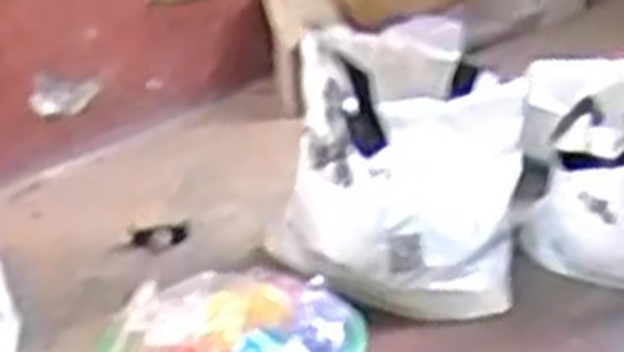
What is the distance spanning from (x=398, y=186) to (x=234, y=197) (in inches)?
13.90

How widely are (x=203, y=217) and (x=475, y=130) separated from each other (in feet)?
1.271

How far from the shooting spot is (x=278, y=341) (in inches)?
49.39

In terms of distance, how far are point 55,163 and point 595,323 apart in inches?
35.31

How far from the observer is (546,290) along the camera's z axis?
4.983 ft

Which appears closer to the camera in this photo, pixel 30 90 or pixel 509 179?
pixel 509 179

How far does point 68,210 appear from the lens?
6.026ft

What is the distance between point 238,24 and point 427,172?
687mm

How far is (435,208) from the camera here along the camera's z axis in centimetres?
157.2

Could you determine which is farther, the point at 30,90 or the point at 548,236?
the point at 30,90

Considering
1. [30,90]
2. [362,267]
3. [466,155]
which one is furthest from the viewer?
[30,90]

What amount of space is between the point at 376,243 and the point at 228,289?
0.190 metres

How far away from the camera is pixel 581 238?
57.58 inches

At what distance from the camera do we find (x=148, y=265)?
167.9cm

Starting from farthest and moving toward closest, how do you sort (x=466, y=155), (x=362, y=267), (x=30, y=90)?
(x=30, y=90)
(x=466, y=155)
(x=362, y=267)

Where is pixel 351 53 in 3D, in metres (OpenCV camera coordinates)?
(0.046, -0.142, 1.610)

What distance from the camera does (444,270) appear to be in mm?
1457

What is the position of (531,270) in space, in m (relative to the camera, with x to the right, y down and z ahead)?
(0.245, 0.105, 1.558)

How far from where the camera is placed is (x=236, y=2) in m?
2.136

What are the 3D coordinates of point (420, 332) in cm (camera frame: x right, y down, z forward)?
(11.0, 15.8, 142.0)

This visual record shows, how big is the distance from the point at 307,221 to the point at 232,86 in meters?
0.789

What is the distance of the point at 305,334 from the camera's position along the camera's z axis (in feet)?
4.154
